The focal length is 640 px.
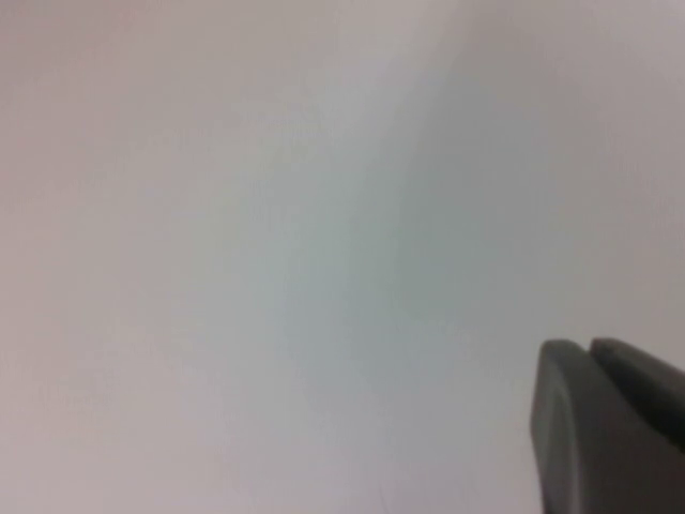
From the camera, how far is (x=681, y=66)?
0.275m

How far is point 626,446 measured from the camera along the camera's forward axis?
79mm

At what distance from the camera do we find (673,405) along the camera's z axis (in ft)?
0.296

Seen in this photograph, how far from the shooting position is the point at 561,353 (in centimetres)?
10.9

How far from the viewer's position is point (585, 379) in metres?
0.097

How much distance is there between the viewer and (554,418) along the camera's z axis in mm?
105

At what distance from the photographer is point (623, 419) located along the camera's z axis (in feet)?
0.281

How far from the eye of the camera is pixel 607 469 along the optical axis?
7.4cm
